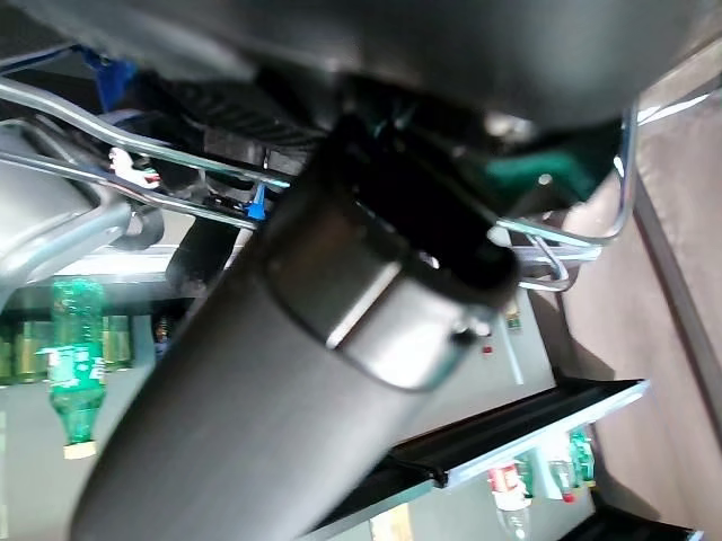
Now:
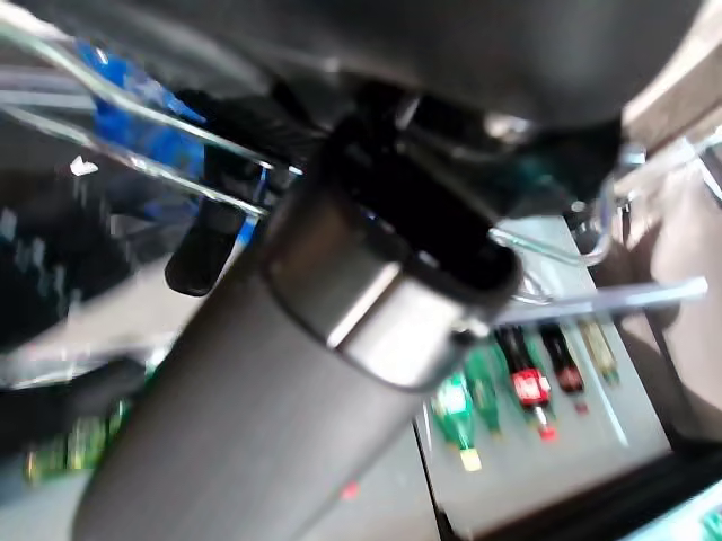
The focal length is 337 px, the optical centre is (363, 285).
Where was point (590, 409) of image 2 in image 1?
[495, 352]
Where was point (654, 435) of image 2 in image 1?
[544, 375]
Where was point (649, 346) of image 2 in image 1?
[549, 305]
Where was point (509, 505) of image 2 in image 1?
[419, 427]
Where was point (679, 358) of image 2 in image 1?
[572, 315]
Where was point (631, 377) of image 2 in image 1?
[531, 327]
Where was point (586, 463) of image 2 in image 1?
[486, 395]
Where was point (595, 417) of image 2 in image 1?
[498, 359]
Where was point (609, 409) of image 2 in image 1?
[510, 352]
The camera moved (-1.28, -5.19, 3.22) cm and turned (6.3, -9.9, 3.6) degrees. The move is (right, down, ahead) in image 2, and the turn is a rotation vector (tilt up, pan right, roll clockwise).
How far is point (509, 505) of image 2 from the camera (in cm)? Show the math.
Match in image 1: (419, 427)
Lens distortion: small
Corrected for the turn = (419, 427) rotated by (-6.3, 9.9, -3.6) degrees = (498, 475)
Shift in y = 475 − 505 = -30 px
Pixels from centre = 475 − 285 = 190 px
Depth = (focal length × move down − pixels from centre × move ahead) ÷ shift = (337 × (-5.19) − 190 × 3.22) ÷ (-30) = (-1749.03 − 611.8) ÷ (-30) = -2360.83 ÷ (-30) = 78.7 cm
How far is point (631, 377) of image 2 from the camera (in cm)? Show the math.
Match in image 1: (531, 327)
Lens distortion: small
Corrected for the turn = (531, 327) rotated by (-6.3, 9.9, -3.6) degrees = (620, 358)
Shift in y = 358 − 377 = -19 px
Pixels from centre = 358 − 285 = 73 px
Depth = (focal length × move down − pixels from centre × move ahead) ÷ shift = (337 × (-5.19) − 73 × 3.22) ÷ (-19) = (-1749.03 − 235.06) ÷ (-19) = -1984.09 ÷ (-19) = 104.4 cm
